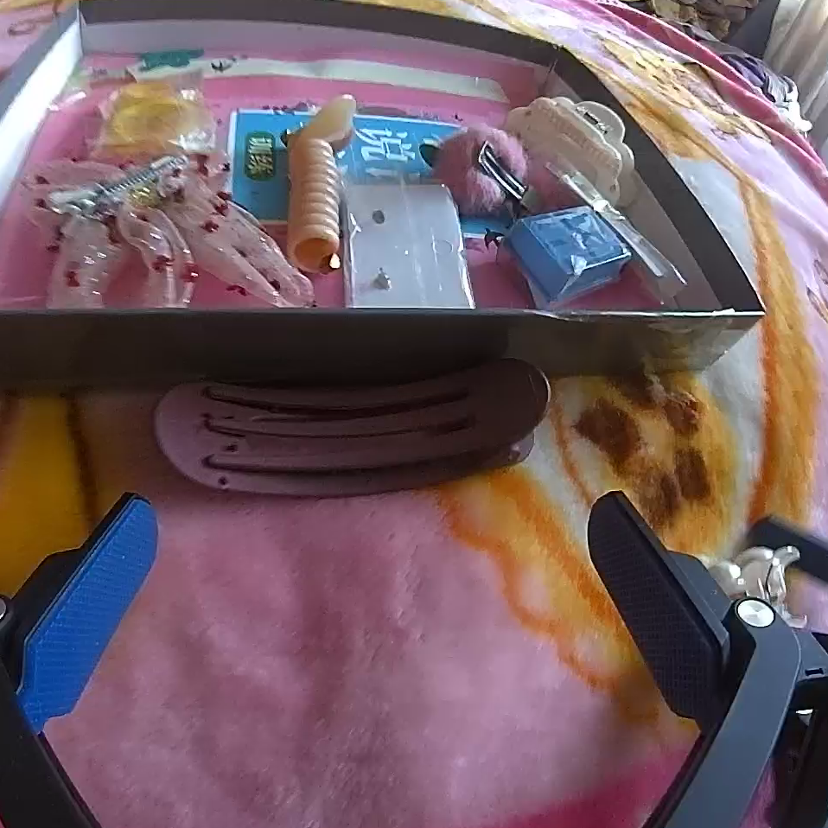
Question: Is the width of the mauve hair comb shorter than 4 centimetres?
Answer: yes

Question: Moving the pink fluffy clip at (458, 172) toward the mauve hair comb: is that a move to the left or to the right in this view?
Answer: left

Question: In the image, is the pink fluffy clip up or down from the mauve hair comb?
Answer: up

